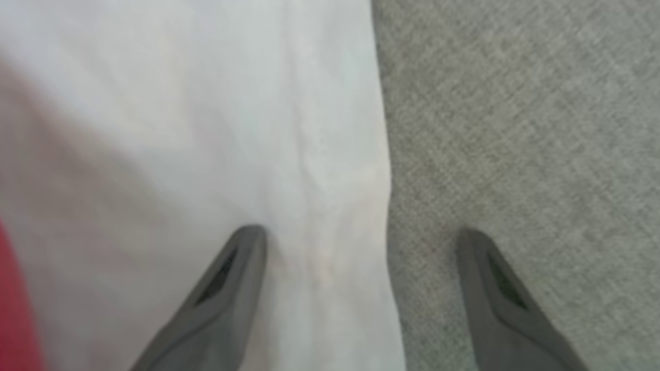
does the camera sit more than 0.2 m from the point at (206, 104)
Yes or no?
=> no
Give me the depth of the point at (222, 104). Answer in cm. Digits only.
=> 10
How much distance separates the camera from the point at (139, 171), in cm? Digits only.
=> 10
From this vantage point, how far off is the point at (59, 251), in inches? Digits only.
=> 4
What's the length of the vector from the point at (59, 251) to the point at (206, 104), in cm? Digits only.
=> 5
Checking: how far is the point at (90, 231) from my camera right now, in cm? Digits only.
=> 10
